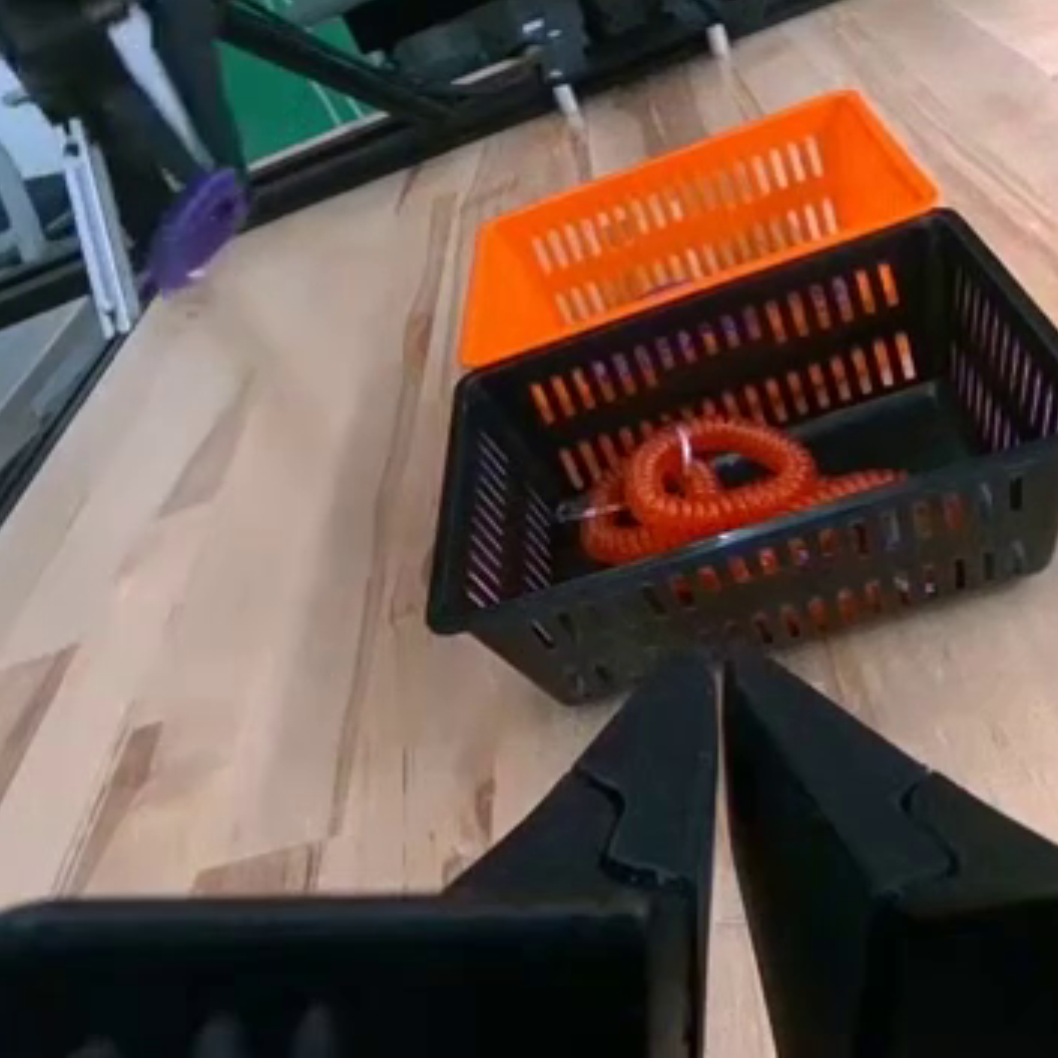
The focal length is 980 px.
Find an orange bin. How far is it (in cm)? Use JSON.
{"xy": [804, 181], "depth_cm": 37.5}
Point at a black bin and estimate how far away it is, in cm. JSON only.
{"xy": [882, 347], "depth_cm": 29.6}
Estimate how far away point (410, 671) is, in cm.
29.0
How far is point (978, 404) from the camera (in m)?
0.270
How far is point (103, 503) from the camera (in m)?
0.447
